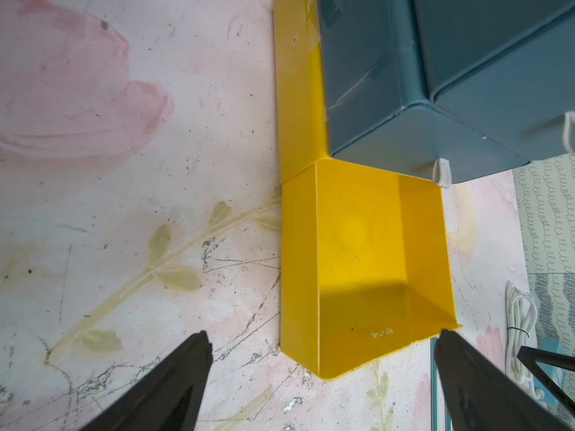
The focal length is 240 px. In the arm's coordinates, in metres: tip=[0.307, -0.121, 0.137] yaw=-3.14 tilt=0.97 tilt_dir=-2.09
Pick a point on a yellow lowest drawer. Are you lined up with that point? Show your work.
Yellow lowest drawer: at (368, 291)
Where the gripper would land if it went straight down: (232, 322)
Offset right in the picture ≈ 0.145 m
Offset up in the picture ≈ 0.024 m
Picture right, in the arm's axes = (cos(yaw), sin(yaw)) = (cos(-3.14), sin(-3.14)) = (-1.000, -0.002)
Picture up, in the arm's axes = (-sin(yaw), cos(yaw)) = (0.002, -1.000)
Move = offset right · picture right + offset up · picture up = 0.145 · (-1.000, -0.002) + 0.024 · (0.002, -1.000) = (-0.145, -0.024) m
Goal = tip + move = (0.307, -0.121) + (-0.145, -0.024) = (0.162, -0.145) m
Distance to move = √((-0.145)² + (-0.024)²) = 0.147 m
Lined up (within 0.02 m)? 0.147 ≥ 0.02, so no
